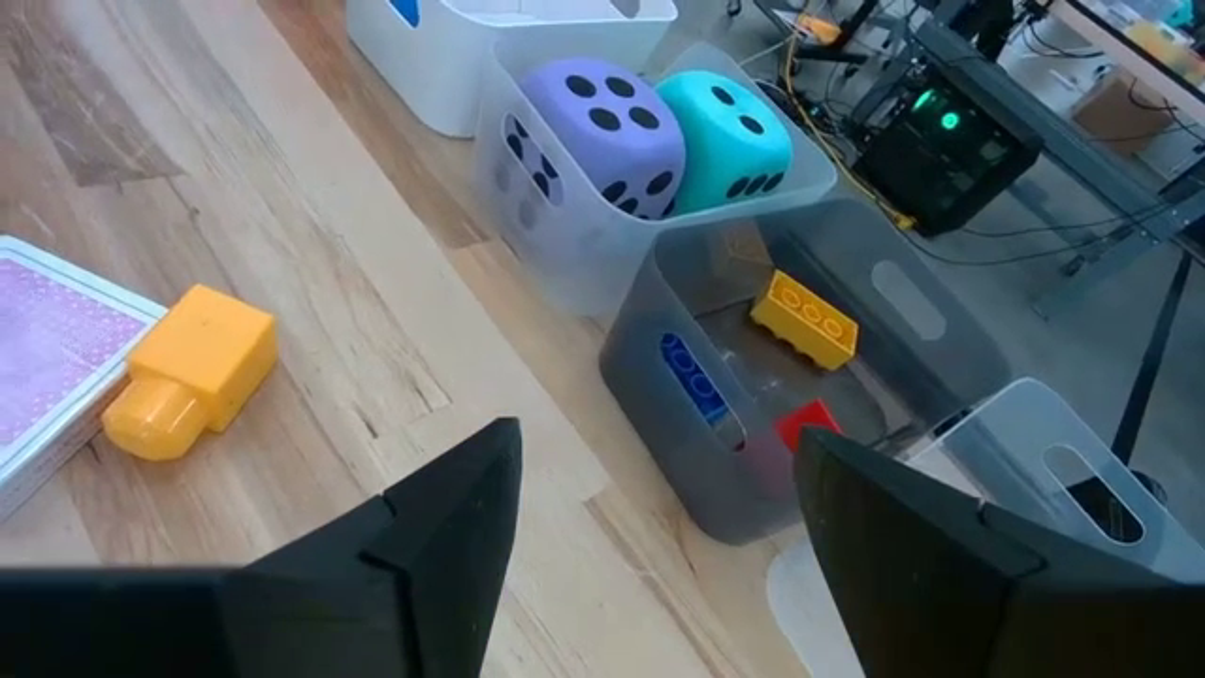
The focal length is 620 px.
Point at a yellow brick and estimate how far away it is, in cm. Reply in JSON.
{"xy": [793, 311], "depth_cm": 38.0}
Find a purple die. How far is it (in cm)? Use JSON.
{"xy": [609, 115], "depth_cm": 30.8}
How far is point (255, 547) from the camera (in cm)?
21.2
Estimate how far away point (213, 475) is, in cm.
22.0
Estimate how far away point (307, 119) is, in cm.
34.4
